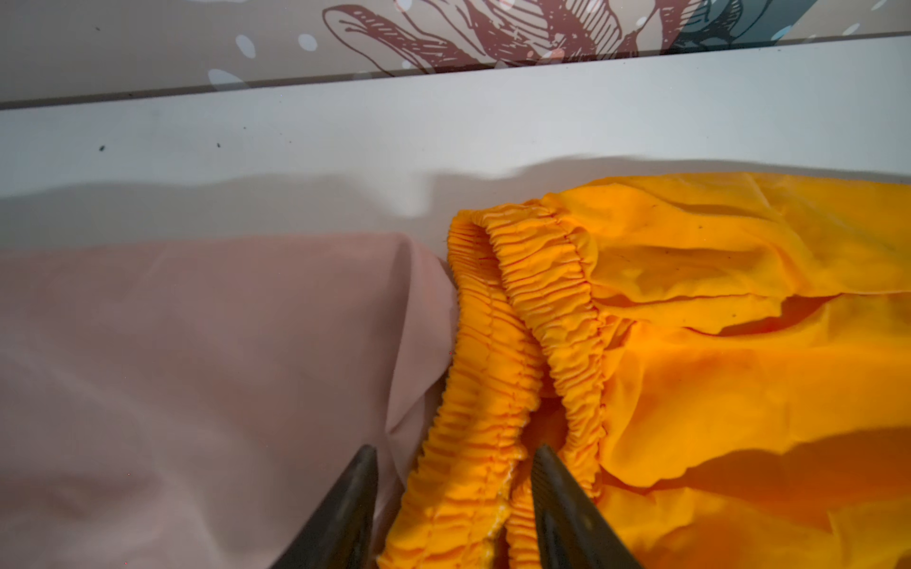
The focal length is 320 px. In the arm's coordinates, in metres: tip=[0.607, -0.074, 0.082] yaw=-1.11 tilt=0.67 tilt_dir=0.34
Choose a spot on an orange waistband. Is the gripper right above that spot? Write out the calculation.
Orange waistband: at (492, 344)
Spot straight below the gripper: (444, 441)
Gap right in the picture ≈ 0.018 m
Gap up in the picture ≈ 0.032 m
Picture right, in the arm's axes = (cos(yaw), sin(yaw)) = (cos(-1.11), sin(-1.11)) = (0.445, -0.896)
Picture up, in the arm's axes = (-sin(yaw), cos(yaw)) = (0.896, 0.445)
Move = gap right * picture right + gap up * picture up = 0.018 * (0.445, -0.896) + 0.032 * (0.896, 0.445) = (0.037, -0.002) m
New position = tip + move = (0.607, -0.074) + (0.037, -0.002) = (0.644, -0.076) m
Length of the move = sqrt(0.037^2 + (-0.002)^2) = 0.037 m
Lined up (within 0.02 m)? 0.037 >= 0.02, so no
